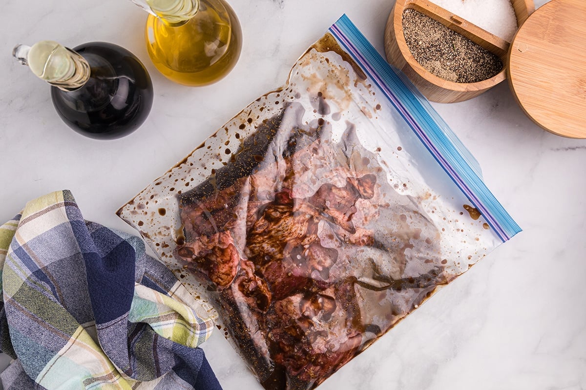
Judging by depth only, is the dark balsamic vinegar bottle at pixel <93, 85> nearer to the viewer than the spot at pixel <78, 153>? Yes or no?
yes

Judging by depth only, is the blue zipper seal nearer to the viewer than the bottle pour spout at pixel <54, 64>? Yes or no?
no

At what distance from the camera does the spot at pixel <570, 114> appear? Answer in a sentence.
Its depth is about 57.0 cm.

